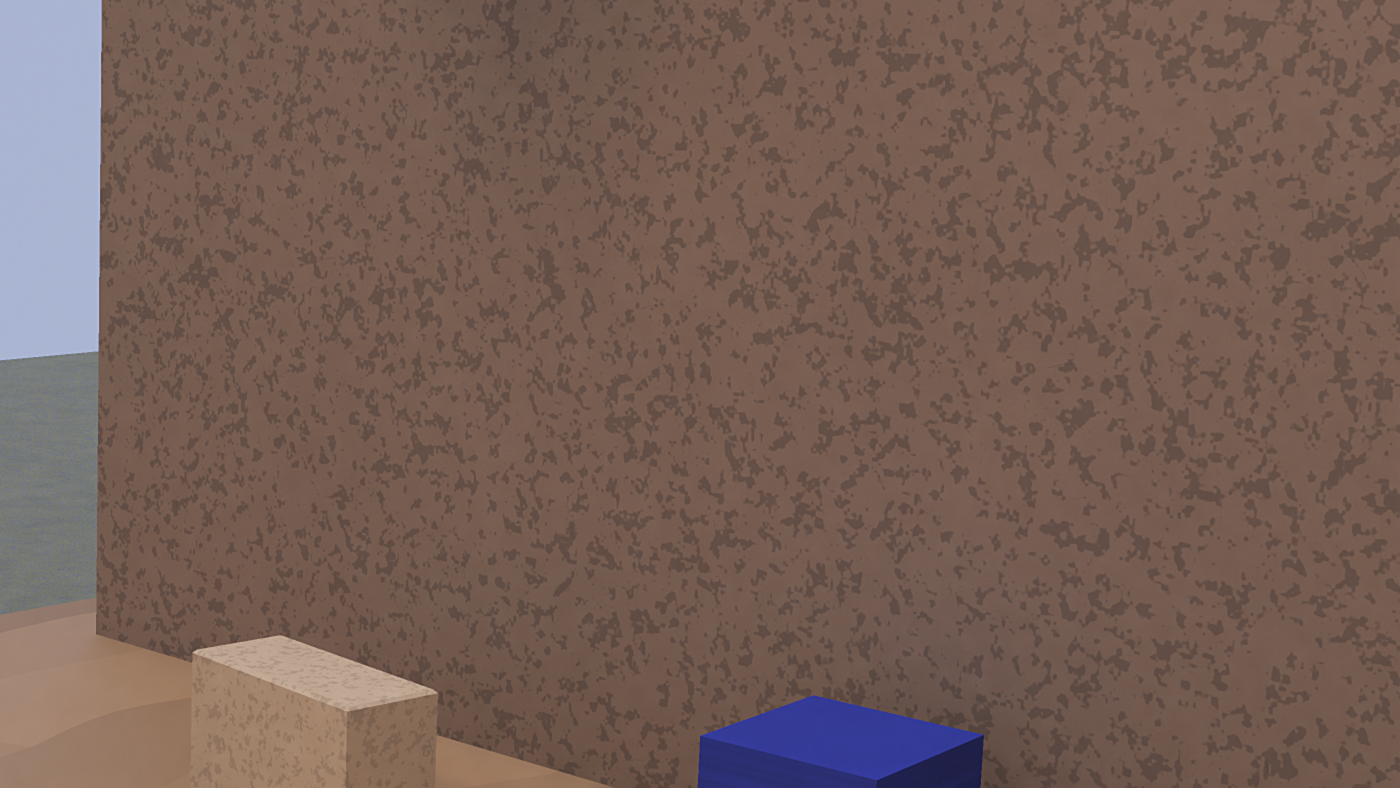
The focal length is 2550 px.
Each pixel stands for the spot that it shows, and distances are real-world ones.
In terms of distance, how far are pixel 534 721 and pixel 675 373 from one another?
4.04 inches

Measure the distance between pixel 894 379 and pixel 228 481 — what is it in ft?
0.743

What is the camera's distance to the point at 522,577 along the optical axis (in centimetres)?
64.2

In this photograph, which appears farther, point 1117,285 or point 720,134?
point 720,134

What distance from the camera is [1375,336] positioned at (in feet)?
1.624

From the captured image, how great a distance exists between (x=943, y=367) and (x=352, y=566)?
0.198m

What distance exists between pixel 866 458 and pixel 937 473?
19 millimetres

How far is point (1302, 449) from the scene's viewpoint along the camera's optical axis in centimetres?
50.7

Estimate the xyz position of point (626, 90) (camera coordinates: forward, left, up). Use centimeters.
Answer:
(60.6, 1.7, 7.2)

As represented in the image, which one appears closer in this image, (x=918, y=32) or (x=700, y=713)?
(x=918, y=32)

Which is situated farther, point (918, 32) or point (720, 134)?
point (720, 134)

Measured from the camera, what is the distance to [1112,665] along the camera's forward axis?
53.8 cm

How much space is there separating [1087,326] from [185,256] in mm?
286

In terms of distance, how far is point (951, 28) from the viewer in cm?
54.8

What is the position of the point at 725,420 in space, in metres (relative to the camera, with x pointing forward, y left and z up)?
(0.597, -0.006, -0.006)

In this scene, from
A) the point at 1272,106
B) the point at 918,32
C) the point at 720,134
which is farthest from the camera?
the point at 720,134

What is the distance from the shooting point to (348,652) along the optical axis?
2.245 ft

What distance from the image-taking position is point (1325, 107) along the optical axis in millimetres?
497

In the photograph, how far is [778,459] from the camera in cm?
58.8

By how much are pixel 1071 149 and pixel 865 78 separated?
0.054 metres

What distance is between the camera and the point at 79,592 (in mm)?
3579

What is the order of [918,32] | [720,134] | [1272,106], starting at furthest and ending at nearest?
[720,134] → [918,32] → [1272,106]

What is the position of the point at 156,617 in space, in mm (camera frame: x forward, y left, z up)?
(733, 156, -64)
